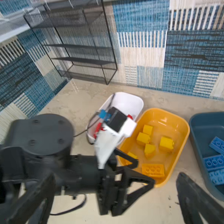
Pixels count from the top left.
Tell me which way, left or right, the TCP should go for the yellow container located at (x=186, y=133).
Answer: Right for the yellow container located at (x=186, y=133).
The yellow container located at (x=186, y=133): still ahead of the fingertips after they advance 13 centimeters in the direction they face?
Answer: Yep.
